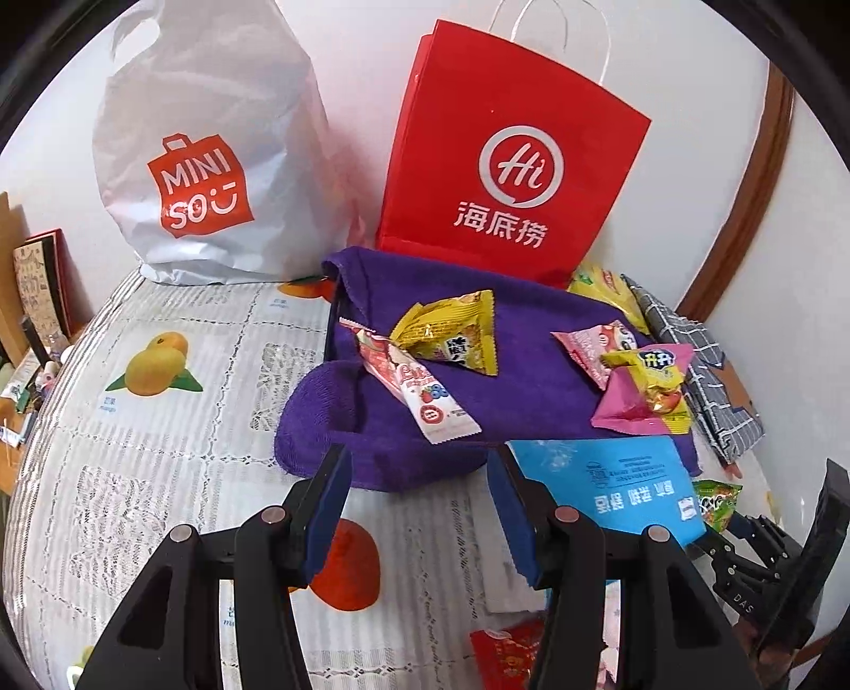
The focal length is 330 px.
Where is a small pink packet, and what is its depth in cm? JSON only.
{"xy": [435, 411], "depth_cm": 18.5}
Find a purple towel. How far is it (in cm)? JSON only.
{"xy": [541, 396], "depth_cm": 26.3}
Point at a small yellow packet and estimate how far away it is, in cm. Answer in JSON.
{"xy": [452, 329], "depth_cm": 22.7}
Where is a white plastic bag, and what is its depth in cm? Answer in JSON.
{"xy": [219, 183], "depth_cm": 19.1}
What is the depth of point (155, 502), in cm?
12.9
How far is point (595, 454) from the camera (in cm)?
15.6
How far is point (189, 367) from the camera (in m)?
0.197
